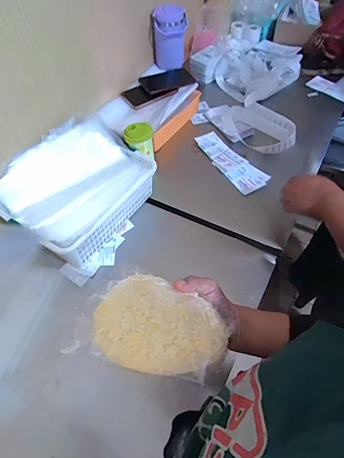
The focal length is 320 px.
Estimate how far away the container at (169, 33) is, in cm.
99.3
